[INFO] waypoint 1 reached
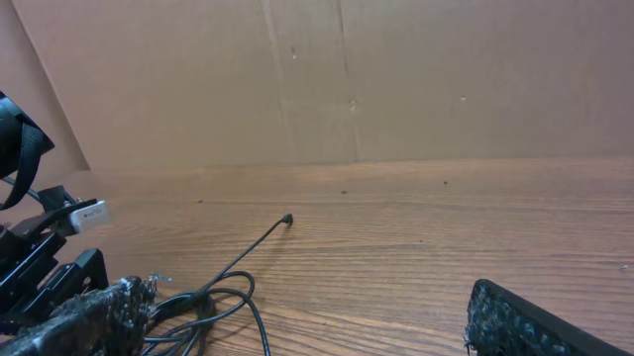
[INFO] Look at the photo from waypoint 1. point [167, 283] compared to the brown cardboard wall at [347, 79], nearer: point [167, 283]
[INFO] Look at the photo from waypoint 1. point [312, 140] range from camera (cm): 66.8
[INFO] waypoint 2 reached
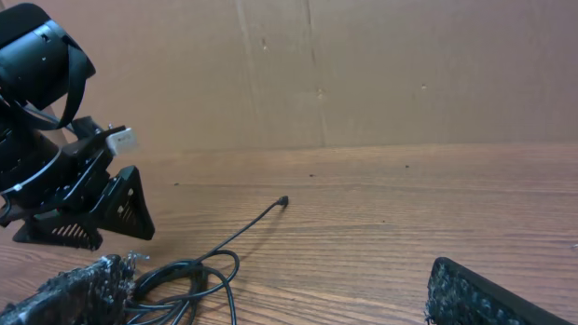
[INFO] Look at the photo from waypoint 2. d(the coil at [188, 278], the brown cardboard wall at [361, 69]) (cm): 45.2
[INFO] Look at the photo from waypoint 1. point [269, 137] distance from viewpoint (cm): 69.8
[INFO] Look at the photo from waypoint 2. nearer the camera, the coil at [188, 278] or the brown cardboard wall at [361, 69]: coil
